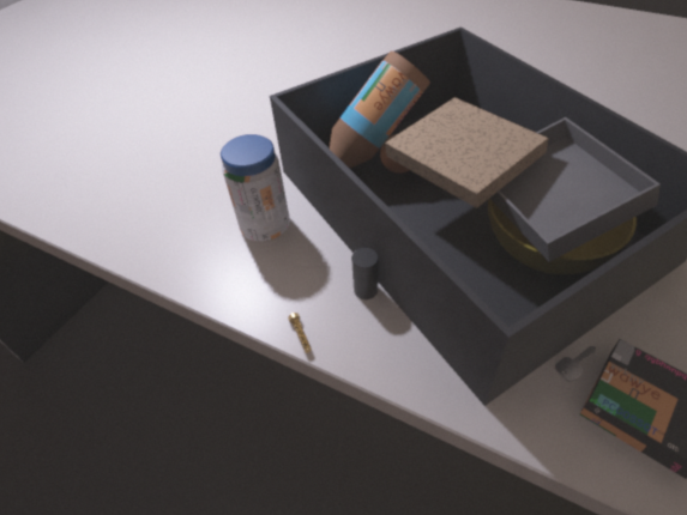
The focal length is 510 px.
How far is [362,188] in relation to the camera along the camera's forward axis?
48.6cm

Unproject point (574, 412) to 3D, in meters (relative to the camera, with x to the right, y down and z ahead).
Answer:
(0.208, 0.139, 0.457)

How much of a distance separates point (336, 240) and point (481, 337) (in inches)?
9.66

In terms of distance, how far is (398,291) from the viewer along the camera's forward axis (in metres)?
0.522

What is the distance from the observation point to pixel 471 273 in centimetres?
55.9

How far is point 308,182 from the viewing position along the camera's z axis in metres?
0.617

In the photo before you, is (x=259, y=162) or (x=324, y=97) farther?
(x=324, y=97)

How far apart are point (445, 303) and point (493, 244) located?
0.177m

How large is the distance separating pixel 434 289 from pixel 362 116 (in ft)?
0.832

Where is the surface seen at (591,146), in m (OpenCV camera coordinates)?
(0.259, -0.116, 0.516)

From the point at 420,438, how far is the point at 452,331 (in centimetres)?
91.0

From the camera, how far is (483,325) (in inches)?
15.67

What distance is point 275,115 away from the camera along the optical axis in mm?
614

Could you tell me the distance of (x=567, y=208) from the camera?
1.621 feet

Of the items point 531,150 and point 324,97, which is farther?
point 324,97

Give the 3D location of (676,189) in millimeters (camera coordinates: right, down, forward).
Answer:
(350, -71, 518)

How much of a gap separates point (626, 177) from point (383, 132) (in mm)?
270

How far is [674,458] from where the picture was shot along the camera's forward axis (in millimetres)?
408

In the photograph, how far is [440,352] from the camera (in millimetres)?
498

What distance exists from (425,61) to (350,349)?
0.420 metres
